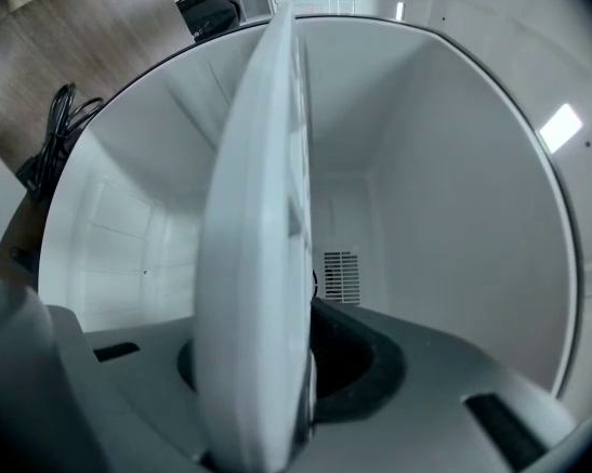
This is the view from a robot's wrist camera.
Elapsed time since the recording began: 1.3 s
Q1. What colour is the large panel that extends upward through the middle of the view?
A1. The large panel is white.

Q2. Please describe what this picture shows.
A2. A wide-angle view from a wrist-mounted or hand-held camera shows a large pale panel in front of a white, box-like interior with a slatted vent, with a black cable lying on a brown surface to the left.

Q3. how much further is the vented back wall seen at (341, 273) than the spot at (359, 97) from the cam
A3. About 98 millimetres further away.

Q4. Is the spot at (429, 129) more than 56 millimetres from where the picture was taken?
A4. Yep

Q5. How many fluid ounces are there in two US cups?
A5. Two US cups contain 16 US fluid ounces.

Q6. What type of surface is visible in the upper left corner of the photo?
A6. A brown, wood-look surface

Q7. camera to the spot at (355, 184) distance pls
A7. I'd estimate 236 millimetres.

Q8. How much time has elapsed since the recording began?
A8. 1.3 seconds

